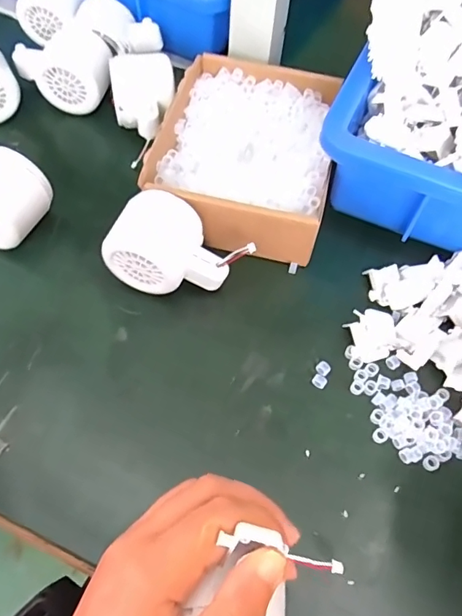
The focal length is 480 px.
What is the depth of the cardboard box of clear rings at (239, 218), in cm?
39.7
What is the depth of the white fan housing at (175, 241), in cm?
34.5
